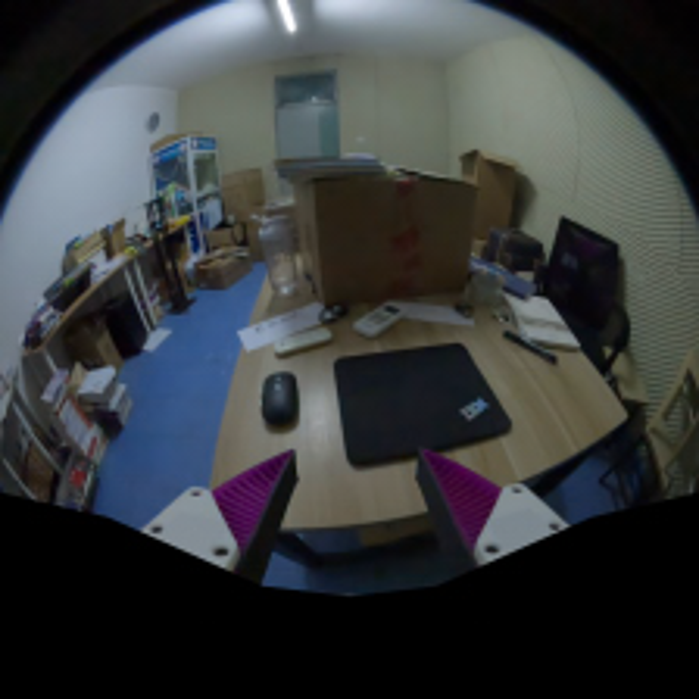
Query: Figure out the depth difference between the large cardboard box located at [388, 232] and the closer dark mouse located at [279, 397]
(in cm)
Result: Approximately 17.3 cm.
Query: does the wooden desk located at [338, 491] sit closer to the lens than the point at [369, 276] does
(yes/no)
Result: Yes.
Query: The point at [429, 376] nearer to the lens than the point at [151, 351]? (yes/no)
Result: Yes.
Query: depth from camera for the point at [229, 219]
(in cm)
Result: Approximately 285.3 cm.
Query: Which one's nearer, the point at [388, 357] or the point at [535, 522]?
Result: The point at [535, 522].
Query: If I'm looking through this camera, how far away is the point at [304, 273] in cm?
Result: Approximately 83.7 cm.
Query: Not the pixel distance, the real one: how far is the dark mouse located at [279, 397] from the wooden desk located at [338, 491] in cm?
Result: Approximately 16.4 cm.
